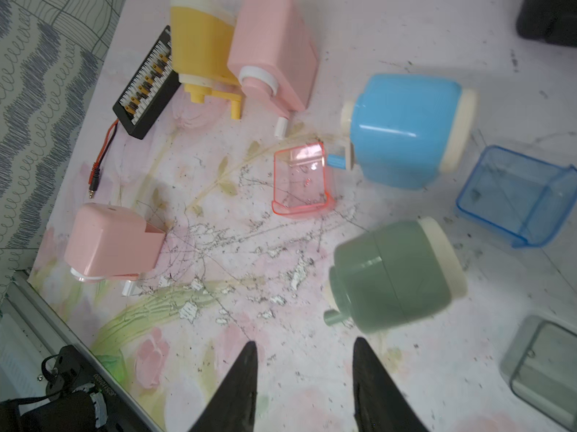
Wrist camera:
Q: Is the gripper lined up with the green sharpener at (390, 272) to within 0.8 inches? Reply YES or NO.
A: NO
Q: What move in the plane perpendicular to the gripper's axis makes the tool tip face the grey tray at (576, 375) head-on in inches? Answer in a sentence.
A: Slide 7.2 inches right and 3.0 inches down.
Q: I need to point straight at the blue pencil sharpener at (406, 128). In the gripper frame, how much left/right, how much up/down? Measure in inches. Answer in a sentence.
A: Move the gripper 2.4 inches right and 2.6 inches up.
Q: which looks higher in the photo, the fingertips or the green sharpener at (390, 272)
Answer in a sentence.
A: In the photo, the green sharpener at (390, 272) appears higher than the fingertips.
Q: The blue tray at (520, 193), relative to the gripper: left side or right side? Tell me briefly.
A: Right, as far as I can tell.
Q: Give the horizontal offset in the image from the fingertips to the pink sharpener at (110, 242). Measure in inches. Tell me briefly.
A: About 8.0 inches left, I think.
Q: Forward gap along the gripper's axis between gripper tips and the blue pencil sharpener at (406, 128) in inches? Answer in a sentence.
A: That'd be 3.6 inches.
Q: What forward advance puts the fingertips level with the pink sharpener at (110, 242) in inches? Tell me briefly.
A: 6.0 inches forward.
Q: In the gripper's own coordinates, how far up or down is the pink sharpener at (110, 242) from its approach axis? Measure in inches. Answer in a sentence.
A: The up/down offset of the pink sharpener at (110, 242) from the tool axis, in the end effector's frame, is 2.0 inches down.
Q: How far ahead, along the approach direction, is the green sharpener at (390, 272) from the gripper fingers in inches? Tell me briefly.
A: 1.8 inches or so.
